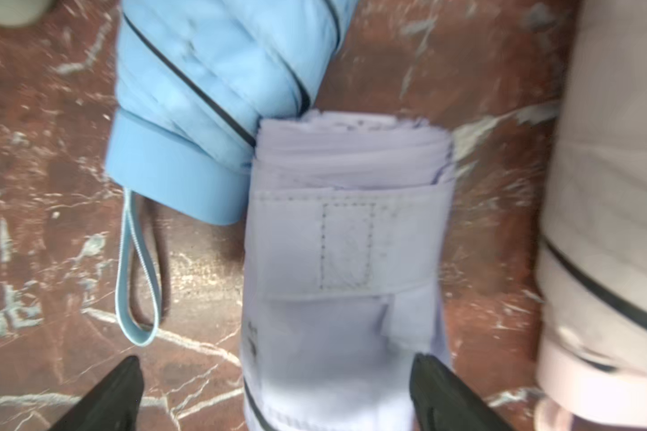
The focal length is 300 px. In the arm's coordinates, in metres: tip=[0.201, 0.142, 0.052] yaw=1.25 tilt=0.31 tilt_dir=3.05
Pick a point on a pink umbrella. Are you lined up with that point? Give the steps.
Pink umbrella: pixel (625, 166)
Where the gripper would land: (280, 370)
Offset right in the picture ~ 0.099 m
Offset up in the picture ~ 0.060 m
Picture right, in the arm's axes = (cos(yaw), sin(yaw)) = (cos(1.25), sin(1.25)) = (0.315, 0.949)
Picture up, in the arm's axes = (-sin(yaw), cos(yaw)) = (-0.949, 0.315)
Move = offset right * picture right + offset up * picture up = 0.099 * (0.315, 0.949) + 0.060 * (-0.949, 0.315) = (-0.026, 0.113) m
Goal = tip + move = (0.201, 0.142) + (-0.026, 0.113) = (0.175, 0.255) m
Distance to move = sqrt((-0.026)**2 + 0.113**2) = 0.116 m
Lined up (within 0.02 m)? 0.116 >= 0.02, so no
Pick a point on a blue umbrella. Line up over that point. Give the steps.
Blue umbrella: pixel (228, 49)
Where the gripper would land: (280, 370)
Offset right in the picture ~ -0.016 m
Offset up in the picture ~ 0.090 m
Picture right, in the arm's axes = (cos(yaw), sin(yaw)) = (cos(1.25), sin(1.25)) = (0.315, 0.949)
Picture up, in the arm's axes = (-sin(yaw), cos(yaw)) = (-0.949, 0.315)
Move = offset right * picture right + offset up * picture up = -0.016 * (0.315, 0.949) + 0.090 * (-0.949, 0.315) = (-0.090, 0.013) m
Goal = tip + move = (0.201, 0.142) + (-0.090, 0.013) = (0.111, 0.155) m
Distance to move = sqrt((-0.090)**2 + 0.013**2) = 0.091 m
Lined up before moving (within 0.02 m)? 0.091 >= 0.02, so no
